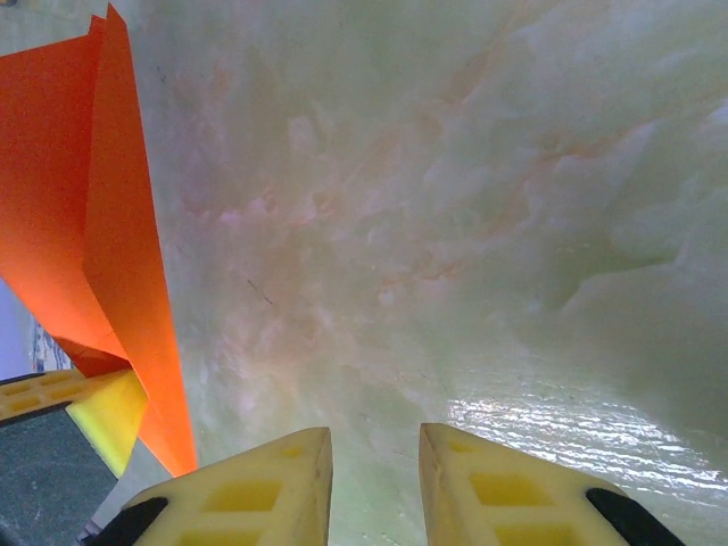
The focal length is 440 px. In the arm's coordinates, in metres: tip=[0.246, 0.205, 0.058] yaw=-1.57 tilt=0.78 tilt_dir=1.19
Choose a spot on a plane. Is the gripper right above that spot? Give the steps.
Plane: pixel (101, 228)
Where the gripper would land: (483, 378)
Gap right in the image ~ -0.116 m
Gap up in the image ~ 0.044 m
Image right, in the arm's axes = (cos(yaw), sin(yaw)) = (cos(-1.57), sin(-1.57)) = (0.001, -1.000)
Image up, in the arm's axes = (-sin(yaw), cos(yaw)) = (1.000, 0.001)
Move = gap right * image right + gap up * image up = -0.116 * (0.001, -1.000) + 0.044 * (1.000, 0.001) = (0.044, 0.116) m
Goal = tip + move = (0.246, 0.205) + (0.044, 0.116) = (0.290, 0.321) m
Length of the move = sqrt(0.044**2 + 0.116**2) = 0.124 m
Lined up (within 0.02 m)? 0.124 >= 0.02, so no
